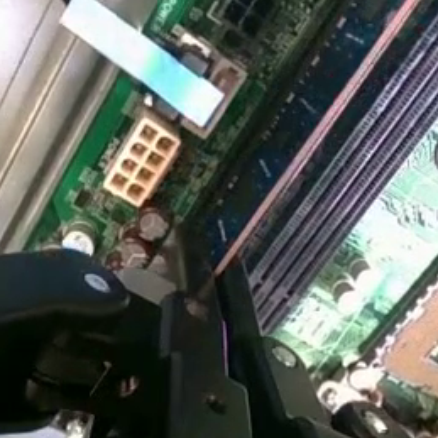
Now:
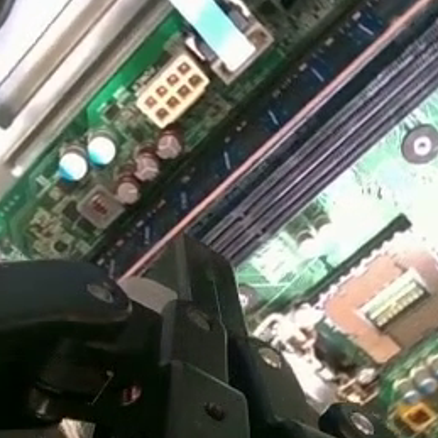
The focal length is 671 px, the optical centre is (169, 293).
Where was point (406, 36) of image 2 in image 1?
[410, 30]
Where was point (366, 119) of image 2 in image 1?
[383, 138]
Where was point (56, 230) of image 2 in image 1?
hidden
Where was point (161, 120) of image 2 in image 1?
[136, 198]
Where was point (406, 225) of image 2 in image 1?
out of view
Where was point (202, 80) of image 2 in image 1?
[172, 142]
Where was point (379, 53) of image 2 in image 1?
[381, 58]
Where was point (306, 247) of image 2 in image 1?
[347, 300]
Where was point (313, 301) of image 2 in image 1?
[369, 359]
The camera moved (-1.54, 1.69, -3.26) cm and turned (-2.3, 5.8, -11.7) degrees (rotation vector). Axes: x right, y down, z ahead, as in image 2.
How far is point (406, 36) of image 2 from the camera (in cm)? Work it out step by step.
Same point in image 1: (410, 30)
Lens distortion: small
With the camera's turn undone = (410, 30) rotated by (2.3, -5.8, 11.7) degrees = (389, 55)
Parallax in y = 55 − 36 = 19 px
Pixels from centre = 55 − 293 = -238 px
Depth = (focal length × move down − pixels from centre × move ahead) ÷ parallax = (671 × 1.69 − (-238) × (-3.26)) ÷ 19 = (1133.99 − 775.88) ÷ 19 = 358.11 ÷ 19 = 18.8 cm
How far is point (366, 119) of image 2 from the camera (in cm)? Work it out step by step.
Same point in image 1: (383, 138)
Lens distortion: small
With the camera's turn undone = (383, 138) rotated by (2.3, -5.8, 11.7) degrees = (341, 153)
Parallax in y = 153 − 119 = 34 px
Pixels from centre = 153 − 293 = -140 px
Depth = (focal length × move down − pixels from centre × move ahead) ÷ parallax = (671 × 1.69 − (-140) × (-3.26)) ÷ 34 = (1133.99 − 456.4) ÷ 34 = 677.59 ÷ 34 = 19.9 cm
